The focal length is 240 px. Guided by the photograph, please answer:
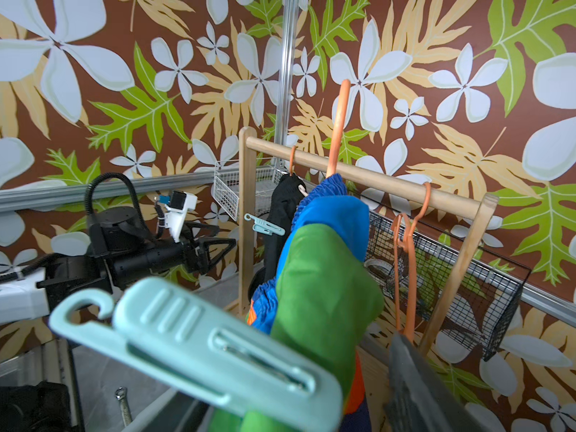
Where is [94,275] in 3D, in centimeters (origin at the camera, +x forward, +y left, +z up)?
(41.2, 30.8, -8.9)

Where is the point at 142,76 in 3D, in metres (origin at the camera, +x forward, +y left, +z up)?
(0.626, 0.358, 0.321)

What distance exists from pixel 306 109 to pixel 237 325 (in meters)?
0.880

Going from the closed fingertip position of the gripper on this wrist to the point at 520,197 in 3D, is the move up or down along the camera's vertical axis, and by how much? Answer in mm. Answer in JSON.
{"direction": "up", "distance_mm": 87}

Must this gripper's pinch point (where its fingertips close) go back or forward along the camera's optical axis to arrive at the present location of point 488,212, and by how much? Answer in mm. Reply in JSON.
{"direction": "forward", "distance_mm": 217}

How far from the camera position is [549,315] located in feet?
1.532

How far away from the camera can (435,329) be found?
1.313 feet

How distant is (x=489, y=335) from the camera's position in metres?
0.562

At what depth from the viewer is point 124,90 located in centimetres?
61.4

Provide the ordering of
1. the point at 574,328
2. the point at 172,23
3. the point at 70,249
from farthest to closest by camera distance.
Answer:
the point at 70,249 > the point at 172,23 > the point at 574,328

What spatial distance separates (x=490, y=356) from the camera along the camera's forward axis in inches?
17.23

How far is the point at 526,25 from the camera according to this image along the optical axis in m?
0.408

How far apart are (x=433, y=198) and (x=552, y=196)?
11.59 inches

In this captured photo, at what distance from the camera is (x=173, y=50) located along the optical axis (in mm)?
648

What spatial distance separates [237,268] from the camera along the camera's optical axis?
110.3cm

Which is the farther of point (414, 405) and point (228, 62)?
point (228, 62)

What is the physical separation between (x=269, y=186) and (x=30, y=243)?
2.134 ft

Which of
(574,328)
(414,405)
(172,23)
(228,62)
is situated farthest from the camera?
(228,62)

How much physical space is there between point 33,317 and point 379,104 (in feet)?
2.620

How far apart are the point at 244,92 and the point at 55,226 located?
0.615m

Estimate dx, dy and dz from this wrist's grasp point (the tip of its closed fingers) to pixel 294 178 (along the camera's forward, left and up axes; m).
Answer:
(0.457, -0.004, 0.131)

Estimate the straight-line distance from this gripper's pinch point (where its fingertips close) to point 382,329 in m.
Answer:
0.836

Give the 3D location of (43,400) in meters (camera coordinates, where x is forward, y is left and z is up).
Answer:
(0.473, 0.440, -0.310)

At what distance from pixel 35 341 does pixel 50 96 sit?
1.958ft

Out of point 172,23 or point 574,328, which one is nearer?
point 574,328

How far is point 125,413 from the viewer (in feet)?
1.910
